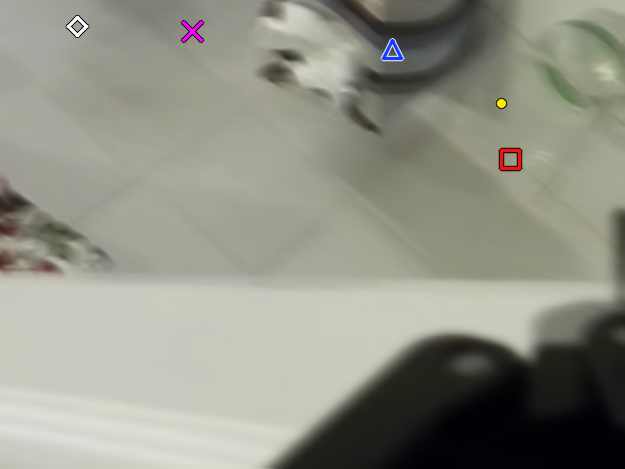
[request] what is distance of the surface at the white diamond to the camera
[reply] About 931 mm
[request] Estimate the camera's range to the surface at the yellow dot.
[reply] About 901 mm
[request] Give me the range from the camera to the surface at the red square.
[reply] About 931 mm
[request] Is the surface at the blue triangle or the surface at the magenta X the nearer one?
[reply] The surface at the blue triangle
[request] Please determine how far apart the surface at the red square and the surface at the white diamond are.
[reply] About 361 mm
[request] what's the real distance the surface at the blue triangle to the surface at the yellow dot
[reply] About 154 mm
